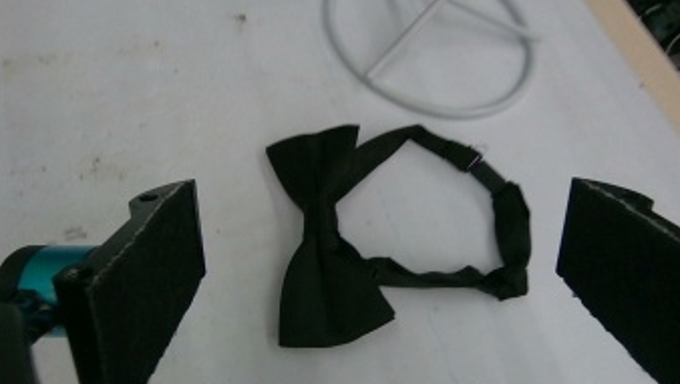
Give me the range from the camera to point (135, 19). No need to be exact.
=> 235 mm
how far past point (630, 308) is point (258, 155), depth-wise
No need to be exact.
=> 135 mm
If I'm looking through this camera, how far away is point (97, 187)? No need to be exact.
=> 194 mm
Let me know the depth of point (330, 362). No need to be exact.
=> 183 mm
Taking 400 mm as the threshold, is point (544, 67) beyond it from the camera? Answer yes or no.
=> no
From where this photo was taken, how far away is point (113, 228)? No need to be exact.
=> 188 mm
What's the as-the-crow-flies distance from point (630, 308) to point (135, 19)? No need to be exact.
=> 255 mm
